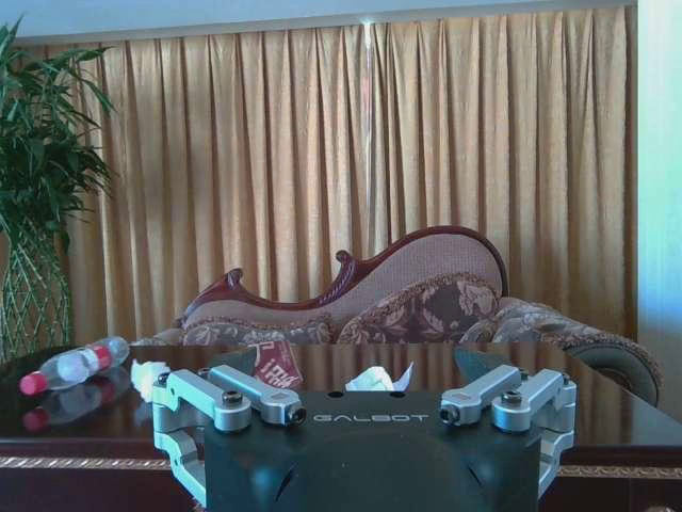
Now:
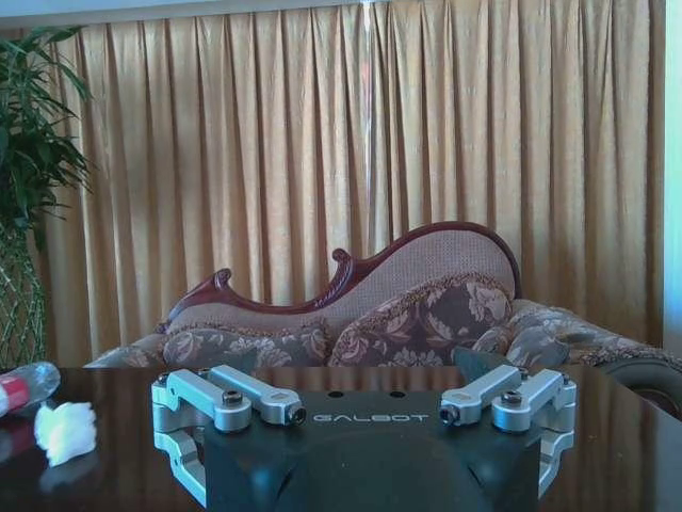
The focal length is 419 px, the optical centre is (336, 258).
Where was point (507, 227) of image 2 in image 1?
[496, 231]
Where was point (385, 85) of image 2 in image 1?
[384, 100]
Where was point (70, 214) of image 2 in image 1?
[91, 218]
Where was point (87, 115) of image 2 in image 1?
[107, 126]
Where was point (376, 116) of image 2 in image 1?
[376, 128]
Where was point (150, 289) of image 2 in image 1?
[164, 288]
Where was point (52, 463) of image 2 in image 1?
[147, 400]
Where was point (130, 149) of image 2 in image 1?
[146, 157]
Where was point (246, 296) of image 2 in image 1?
[256, 293]
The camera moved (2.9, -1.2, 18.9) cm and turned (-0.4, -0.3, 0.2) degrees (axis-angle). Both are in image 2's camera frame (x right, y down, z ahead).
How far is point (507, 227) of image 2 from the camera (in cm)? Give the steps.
Match in image 1: (496, 231)
Lens distortion: small
Corrected for the turn = (496, 231) rotated by (0.4, 0.3, -0.2) degrees = (498, 227)
Shift in x = 498 - 507 = -9 px, too small to triangulate
Depth by eye ~ 242.4 cm
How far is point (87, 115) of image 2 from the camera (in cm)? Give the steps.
Match in image 1: (107, 126)
Lens distortion: small
Corrected for the turn = (107, 126) rotated by (0.4, 0.3, -0.2) degrees = (109, 124)
Shift in x = 109 - 87 = 22 px
Pixels from centre = 109 - 336 = -227 px
Depth = (focal length * move right - pixels from centre * move ahead) / shift = (419 * 2.9 - (-227) * 18.9) / 22 = (1215.1 - (-4290.3)) / 22 = 5505.4 / 22 = 250.2 cm
